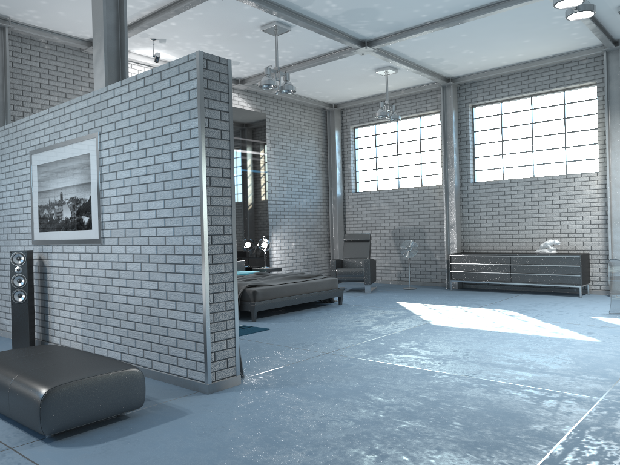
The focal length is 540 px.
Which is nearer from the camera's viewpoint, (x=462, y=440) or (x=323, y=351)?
(x=462, y=440)

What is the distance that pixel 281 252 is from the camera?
11.0 m

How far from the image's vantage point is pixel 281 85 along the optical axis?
24.6 ft

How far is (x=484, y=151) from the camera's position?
33.6ft

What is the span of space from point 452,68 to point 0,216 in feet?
24.6

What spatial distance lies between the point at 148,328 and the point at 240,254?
18.3 feet

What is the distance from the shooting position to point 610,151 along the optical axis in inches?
334

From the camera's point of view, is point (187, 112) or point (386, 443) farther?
point (187, 112)

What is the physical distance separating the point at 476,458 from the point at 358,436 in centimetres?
66

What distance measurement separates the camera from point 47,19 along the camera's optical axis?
22.8ft

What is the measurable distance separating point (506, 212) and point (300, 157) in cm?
434

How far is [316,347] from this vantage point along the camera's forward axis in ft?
17.7

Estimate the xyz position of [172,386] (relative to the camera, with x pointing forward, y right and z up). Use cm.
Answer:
(413, -106, -118)

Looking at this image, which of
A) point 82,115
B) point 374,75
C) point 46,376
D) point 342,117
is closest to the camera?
point 46,376

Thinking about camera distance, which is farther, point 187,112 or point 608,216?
point 608,216

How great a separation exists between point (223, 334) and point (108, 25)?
3090mm

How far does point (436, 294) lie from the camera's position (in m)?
9.41

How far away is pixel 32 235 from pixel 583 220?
8.18m

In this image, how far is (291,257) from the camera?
36.8 ft

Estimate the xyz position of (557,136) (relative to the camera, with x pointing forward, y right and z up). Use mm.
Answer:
(9375, 4329, 1676)

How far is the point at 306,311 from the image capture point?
7.82 meters

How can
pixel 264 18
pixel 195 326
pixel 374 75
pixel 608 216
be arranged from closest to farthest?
pixel 195 326, pixel 264 18, pixel 608 216, pixel 374 75

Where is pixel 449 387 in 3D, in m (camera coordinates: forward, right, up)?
(3.91, 1.02, -1.13)
